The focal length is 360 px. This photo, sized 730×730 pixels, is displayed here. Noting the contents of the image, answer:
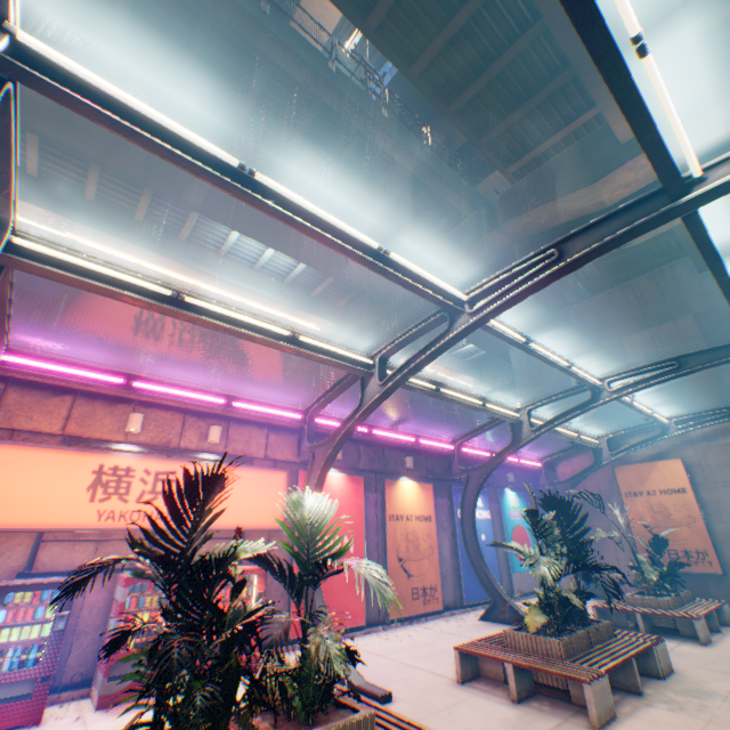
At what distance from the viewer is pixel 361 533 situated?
12.0 m

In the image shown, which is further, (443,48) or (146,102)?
(146,102)

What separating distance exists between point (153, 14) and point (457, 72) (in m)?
8.78

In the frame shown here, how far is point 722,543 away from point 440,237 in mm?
17286

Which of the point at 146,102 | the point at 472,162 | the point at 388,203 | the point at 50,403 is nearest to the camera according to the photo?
the point at 50,403

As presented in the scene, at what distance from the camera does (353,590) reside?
11.2 m

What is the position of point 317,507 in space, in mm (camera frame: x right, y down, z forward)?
(-723, 2169, 5574)

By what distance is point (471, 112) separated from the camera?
1234 centimetres

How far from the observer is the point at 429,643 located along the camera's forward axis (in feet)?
32.4

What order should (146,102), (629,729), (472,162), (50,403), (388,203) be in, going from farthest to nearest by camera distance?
(472,162) > (388,203) > (146,102) > (50,403) > (629,729)

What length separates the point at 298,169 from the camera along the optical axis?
14078mm

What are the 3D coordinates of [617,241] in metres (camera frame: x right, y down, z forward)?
(3.77, -1.84, 5.44)

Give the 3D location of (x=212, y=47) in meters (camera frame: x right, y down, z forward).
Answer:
(-4.43, -9.25, 10.62)

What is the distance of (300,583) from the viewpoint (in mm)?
4594

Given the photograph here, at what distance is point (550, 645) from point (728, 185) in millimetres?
7922

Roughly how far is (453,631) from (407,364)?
8.77 m

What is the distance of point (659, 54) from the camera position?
9414mm

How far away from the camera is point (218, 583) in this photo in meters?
3.96

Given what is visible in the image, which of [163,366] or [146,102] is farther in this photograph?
[146,102]

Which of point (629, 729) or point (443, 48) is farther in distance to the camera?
point (443, 48)

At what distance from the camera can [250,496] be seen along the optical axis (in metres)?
10.0

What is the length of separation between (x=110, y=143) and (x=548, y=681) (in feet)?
57.9

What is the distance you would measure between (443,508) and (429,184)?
43.6ft
